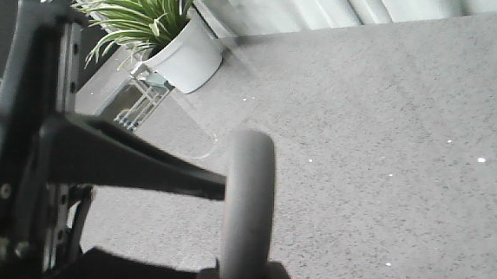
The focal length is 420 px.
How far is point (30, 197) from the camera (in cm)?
16.7
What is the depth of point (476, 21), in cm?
54.8
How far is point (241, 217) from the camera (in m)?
0.095
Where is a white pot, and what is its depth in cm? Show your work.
Pixel: (188, 61)
Edge pixels: (167, 79), (210, 38)
Apparent span = sqrt((210 - 167)^2 + (79 - 38)^2) = 59 px
Real span ≈ 14.3 cm
Depth = focal length * real span / apparent span = 420 * 14.3 / 59 = 101.8 cm
